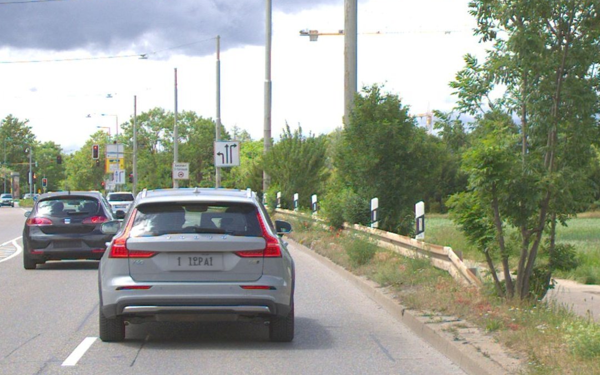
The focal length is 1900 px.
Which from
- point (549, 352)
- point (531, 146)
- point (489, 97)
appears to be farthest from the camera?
point (489, 97)

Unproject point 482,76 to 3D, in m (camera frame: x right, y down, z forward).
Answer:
(2.00, -1.20, 20.96)

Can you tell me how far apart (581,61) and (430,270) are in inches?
298

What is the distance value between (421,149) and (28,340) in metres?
20.9

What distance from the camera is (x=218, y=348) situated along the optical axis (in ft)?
59.1

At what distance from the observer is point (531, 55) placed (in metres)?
18.4

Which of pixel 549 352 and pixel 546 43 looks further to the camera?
pixel 546 43

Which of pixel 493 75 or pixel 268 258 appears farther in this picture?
pixel 493 75

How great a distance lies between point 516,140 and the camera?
19.3 meters

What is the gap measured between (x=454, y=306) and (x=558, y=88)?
9.48 feet

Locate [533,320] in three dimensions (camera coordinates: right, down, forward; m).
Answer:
(2.24, 1.27, 18.38)

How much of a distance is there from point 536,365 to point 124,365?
3.60 meters

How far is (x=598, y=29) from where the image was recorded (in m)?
19.2

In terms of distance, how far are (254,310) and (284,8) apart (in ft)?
201

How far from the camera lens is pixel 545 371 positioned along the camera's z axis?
13.9 meters

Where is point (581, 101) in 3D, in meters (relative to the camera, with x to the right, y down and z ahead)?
(2.81, -0.85, 19.11)

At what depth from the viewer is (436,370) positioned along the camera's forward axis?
631 inches

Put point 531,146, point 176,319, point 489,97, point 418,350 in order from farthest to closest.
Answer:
point 489,97 > point 531,146 > point 418,350 > point 176,319

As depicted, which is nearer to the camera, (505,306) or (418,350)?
(418,350)

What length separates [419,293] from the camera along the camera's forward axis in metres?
23.7

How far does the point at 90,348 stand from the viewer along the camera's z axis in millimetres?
18080

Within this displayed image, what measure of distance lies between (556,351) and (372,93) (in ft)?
79.3

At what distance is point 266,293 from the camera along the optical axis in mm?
16672
